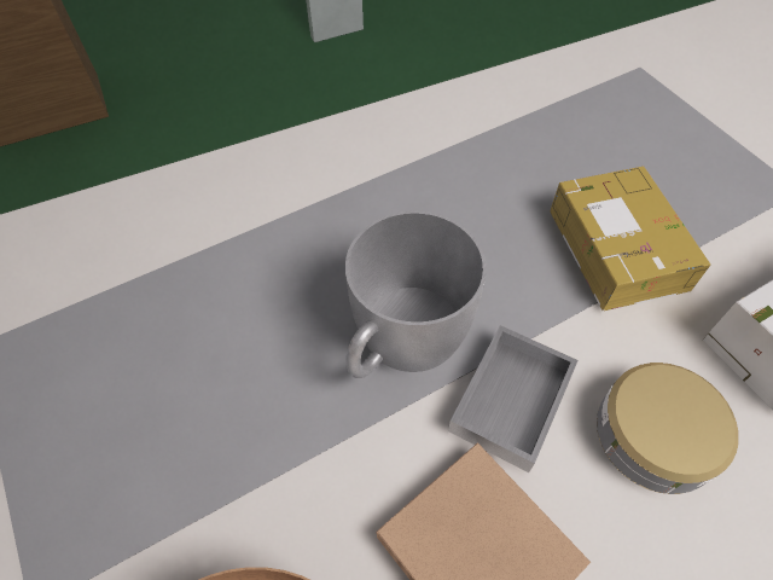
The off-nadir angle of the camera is 34 degrees.
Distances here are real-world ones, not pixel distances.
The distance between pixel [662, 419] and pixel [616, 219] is 6.7 in.
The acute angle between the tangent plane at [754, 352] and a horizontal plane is 90 degrees.
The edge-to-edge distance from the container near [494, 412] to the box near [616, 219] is 2.5 in.
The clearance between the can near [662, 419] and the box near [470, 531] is 2.6 in.
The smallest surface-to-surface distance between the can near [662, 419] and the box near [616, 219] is 2.4 in.
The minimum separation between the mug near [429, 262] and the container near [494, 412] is 0.7 in.
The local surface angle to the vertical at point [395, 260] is 6 degrees.
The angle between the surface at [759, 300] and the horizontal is 0 degrees.
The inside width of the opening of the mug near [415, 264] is 3.6 in.
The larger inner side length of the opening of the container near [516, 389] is 3.1 in.
